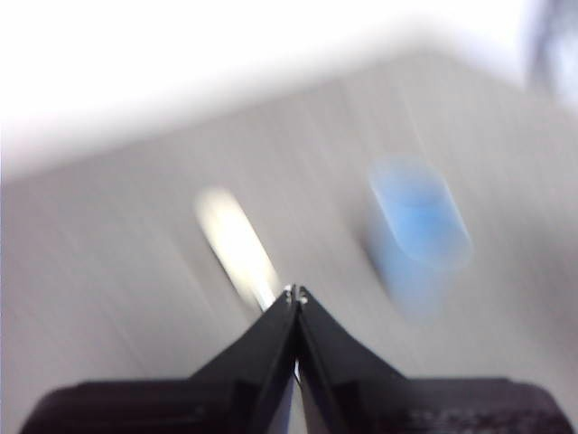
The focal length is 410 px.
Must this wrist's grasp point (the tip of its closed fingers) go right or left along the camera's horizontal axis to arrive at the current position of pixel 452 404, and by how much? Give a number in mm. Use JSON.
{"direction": "right", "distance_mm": 20}

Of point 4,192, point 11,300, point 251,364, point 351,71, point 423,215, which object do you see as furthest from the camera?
point 351,71

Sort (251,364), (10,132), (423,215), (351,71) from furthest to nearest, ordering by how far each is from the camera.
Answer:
(351,71) > (10,132) > (423,215) > (251,364)

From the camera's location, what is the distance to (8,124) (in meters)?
0.657

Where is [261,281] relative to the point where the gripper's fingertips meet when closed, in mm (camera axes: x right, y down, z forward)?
(-42, 52, 375)

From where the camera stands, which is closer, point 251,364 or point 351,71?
point 251,364

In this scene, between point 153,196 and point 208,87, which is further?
point 208,87

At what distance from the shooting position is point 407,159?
2.284ft

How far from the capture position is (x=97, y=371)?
420 millimetres

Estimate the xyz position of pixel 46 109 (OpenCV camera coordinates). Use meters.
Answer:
(-0.410, -0.177, 0.678)

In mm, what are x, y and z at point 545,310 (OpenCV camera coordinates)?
(295, 110, 488)

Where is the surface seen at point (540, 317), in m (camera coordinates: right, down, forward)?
(0.286, 0.117, 0.482)

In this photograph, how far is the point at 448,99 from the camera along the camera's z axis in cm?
81.9

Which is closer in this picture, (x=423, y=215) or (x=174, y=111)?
(x=423, y=215)

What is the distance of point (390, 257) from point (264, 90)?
1.521 ft

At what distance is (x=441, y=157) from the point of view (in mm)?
700

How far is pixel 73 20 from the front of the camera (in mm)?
622

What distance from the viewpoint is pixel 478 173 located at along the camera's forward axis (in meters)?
0.676

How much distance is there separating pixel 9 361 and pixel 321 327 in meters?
0.458

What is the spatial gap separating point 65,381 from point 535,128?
0.828 metres

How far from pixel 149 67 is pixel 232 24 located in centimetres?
17.9

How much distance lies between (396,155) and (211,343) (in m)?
0.441

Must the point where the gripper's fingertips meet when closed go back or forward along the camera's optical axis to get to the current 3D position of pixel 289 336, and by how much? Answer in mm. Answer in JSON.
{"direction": "back", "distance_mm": 27}

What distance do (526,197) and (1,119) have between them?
830 millimetres

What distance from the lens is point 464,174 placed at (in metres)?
0.671

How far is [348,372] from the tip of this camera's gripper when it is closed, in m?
0.054

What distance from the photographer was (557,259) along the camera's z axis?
1.796ft
